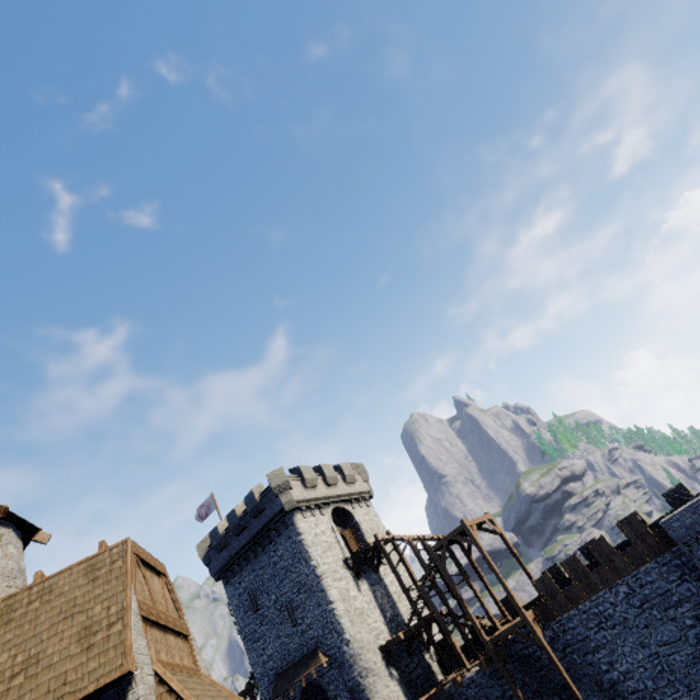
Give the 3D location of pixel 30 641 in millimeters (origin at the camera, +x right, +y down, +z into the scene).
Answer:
(-6552, 5995, 10110)

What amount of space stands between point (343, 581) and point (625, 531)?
18527mm

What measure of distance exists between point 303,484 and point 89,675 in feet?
96.0

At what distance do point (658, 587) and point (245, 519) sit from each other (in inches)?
1075

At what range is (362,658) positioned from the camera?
30.8 metres

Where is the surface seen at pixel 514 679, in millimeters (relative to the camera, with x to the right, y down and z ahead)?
(9353, 18708, 27848)

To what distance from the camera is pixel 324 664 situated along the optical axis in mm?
31196

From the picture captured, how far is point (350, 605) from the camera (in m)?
33.0

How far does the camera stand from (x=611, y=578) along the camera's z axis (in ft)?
85.4

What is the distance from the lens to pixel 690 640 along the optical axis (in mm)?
23722

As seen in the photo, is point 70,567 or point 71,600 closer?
point 71,600

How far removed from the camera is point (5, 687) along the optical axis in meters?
9.30

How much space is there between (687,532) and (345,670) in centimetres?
2150

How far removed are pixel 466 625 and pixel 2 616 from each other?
2807 centimetres

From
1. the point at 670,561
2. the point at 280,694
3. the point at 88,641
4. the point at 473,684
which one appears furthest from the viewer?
the point at 280,694

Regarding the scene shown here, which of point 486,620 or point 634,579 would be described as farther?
point 486,620

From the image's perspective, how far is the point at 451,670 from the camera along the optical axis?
3161cm

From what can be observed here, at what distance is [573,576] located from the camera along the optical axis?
89.0ft

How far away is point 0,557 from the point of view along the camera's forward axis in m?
12.9

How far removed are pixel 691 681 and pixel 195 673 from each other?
79.0 ft

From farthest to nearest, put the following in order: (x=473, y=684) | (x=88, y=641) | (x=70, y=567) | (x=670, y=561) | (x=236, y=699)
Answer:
(x=473, y=684) → (x=670, y=561) → (x=236, y=699) → (x=70, y=567) → (x=88, y=641)

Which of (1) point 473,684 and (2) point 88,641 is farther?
(1) point 473,684

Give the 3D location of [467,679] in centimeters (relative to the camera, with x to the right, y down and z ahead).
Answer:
(696, 1944, 2895)
